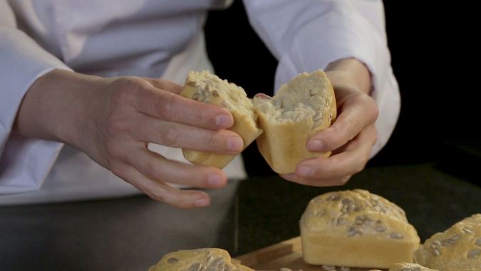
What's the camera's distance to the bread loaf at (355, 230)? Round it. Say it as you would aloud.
eighty-eight centimetres
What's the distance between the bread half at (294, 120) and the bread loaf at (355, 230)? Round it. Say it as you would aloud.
thirteen centimetres
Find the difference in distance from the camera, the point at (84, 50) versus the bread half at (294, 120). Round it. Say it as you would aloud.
nineteen centimetres
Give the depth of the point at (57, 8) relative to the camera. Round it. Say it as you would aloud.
ninety-seven centimetres
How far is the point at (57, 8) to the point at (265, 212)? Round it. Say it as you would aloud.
twenty-six centimetres
